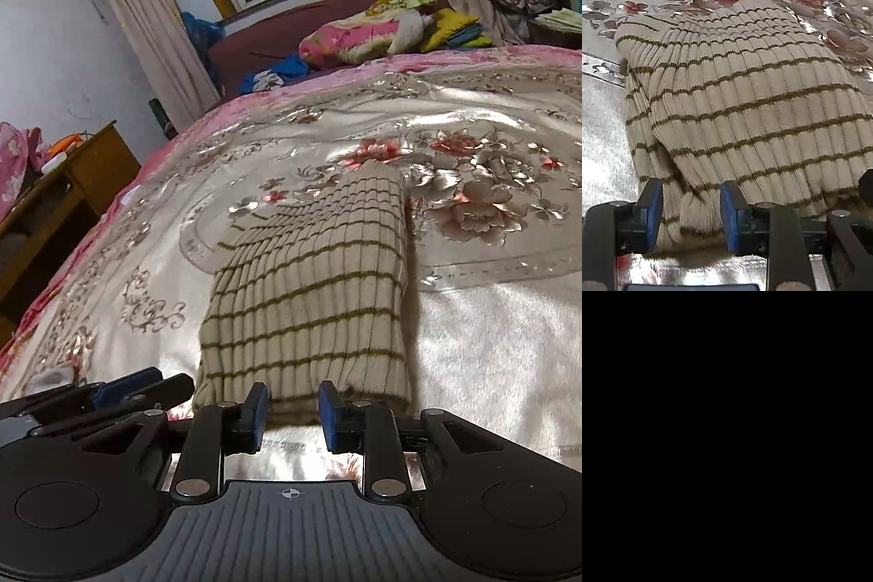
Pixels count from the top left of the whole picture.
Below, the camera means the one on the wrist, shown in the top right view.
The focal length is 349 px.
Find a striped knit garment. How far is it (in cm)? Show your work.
Pixel: (749, 101)
Endpoints: (629, 141), (852, 85)
Size in the image = √((852 − 629)² + (141 − 85)²) = 230 px
Real size ≈ 17.7 cm
Depth = focal length × real size / size in the image = 349 × 17.7 / 230 = 26.9 cm
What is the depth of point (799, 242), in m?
0.078
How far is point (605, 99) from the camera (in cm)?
30.3
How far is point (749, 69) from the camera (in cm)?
26.1
